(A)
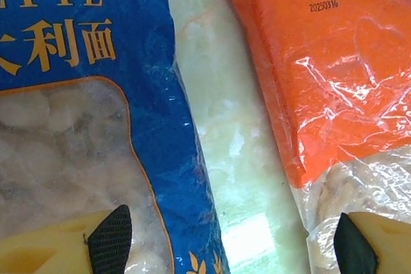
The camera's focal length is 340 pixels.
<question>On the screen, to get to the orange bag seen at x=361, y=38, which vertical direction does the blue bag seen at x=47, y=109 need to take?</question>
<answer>Up</answer>
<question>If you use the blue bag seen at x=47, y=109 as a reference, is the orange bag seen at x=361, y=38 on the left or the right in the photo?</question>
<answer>Right</answer>
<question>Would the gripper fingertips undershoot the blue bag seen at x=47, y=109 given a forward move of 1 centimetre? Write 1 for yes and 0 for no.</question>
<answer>1</answer>
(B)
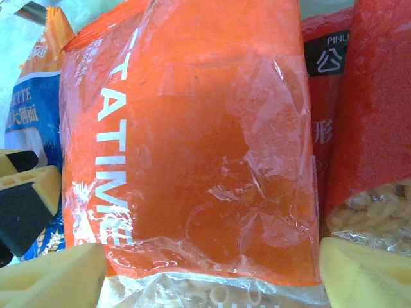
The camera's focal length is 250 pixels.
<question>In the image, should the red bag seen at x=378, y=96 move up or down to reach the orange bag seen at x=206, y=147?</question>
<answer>Down</answer>
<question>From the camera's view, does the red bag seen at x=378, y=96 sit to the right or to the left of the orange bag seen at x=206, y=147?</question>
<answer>Right</answer>
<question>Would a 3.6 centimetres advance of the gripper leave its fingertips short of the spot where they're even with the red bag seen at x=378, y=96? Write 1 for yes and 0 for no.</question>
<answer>0</answer>
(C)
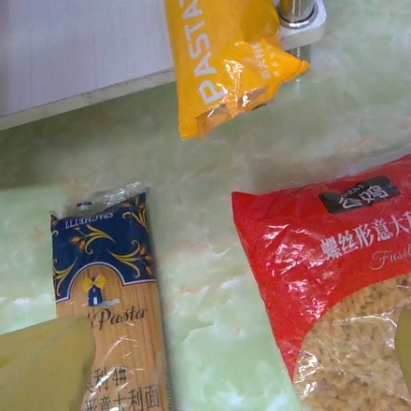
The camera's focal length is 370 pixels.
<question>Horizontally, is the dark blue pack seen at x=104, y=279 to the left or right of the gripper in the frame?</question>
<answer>Left</answer>
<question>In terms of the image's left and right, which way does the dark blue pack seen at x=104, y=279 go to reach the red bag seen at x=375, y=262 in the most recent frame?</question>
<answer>Right</answer>
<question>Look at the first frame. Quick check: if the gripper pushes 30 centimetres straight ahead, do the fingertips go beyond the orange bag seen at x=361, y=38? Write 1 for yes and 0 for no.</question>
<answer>1</answer>
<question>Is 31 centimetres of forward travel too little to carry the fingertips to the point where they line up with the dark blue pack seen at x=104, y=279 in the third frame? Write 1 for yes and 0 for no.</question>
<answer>0</answer>
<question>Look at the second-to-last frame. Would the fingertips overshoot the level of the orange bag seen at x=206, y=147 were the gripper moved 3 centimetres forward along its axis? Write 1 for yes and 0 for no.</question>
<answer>1</answer>
